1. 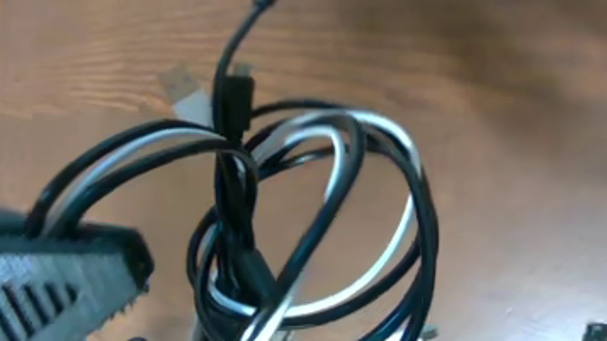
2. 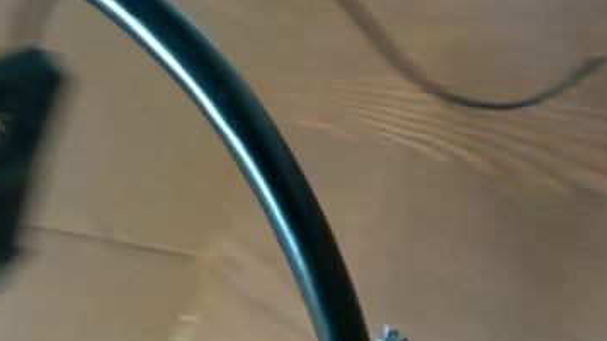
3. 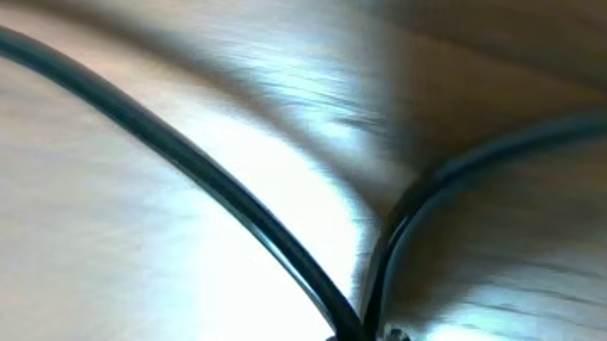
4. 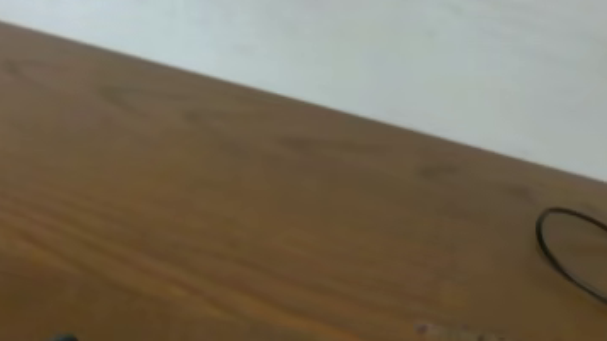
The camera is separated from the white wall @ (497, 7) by 0.535 m.
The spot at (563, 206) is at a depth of 0.513 m.
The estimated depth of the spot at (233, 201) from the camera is 0.441 m.
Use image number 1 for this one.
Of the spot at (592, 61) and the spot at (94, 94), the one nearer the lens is the spot at (592, 61).
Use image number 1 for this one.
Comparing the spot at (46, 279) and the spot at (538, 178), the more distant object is the spot at (538, 178).
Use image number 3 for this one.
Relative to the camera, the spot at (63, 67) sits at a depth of 0.095 m.
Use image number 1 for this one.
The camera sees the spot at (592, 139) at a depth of 0.264 m.
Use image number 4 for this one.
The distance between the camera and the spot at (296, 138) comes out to 0.551 m.
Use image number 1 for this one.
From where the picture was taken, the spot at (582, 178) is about 0.266 m away.
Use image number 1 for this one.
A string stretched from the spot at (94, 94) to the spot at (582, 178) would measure 0.529 m.
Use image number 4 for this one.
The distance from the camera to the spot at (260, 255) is 0.388 m.
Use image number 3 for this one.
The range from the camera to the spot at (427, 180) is 0.084 m.
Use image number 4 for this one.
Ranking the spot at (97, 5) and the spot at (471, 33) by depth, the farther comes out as the spot at (97, 5).
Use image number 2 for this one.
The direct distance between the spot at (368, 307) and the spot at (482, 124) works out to 0.216 m.
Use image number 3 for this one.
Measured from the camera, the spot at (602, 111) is 0.072 m away.
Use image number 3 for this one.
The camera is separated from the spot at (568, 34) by 0.069 m.
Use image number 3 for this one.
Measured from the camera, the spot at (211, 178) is 0.095 m away.
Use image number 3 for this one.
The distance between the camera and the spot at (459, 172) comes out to 0.082 m.
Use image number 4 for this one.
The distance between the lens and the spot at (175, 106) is 0.574 m.
